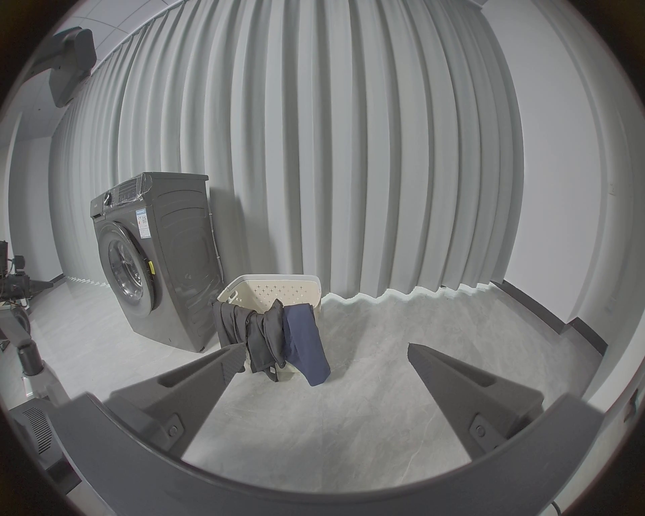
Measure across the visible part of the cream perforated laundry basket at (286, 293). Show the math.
Real size ≈ 40.3 cm
Endpoints: (230, 282), (320, 301)
Size in the image = √((320 − 230)² + (301 − 282)²) = 92 px
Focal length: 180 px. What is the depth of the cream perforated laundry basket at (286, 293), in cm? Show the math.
Depth = focal length × real size / size in the image = 180 × 40.3 / 92 = 78.8 cm
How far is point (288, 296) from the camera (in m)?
0.787
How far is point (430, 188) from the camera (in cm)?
90.8
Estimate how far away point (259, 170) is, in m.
0.933
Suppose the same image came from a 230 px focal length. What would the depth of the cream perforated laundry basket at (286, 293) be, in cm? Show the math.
Depth = focal length × real size / size in the image = 230 × 40.3 / 92 = 100.8 cm
